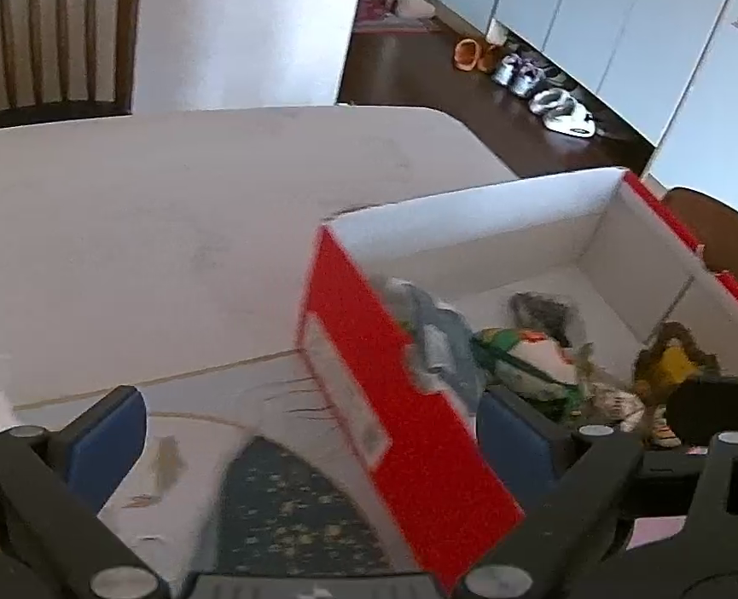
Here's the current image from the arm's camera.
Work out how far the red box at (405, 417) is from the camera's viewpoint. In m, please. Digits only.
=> 0.325
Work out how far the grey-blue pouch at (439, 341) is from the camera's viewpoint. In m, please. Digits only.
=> 0.371
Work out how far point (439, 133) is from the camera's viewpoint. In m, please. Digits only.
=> 0.670
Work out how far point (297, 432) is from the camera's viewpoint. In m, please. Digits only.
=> 0.389
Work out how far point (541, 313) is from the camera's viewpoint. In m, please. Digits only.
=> 0.468
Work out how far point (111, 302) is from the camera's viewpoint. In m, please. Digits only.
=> 0.419
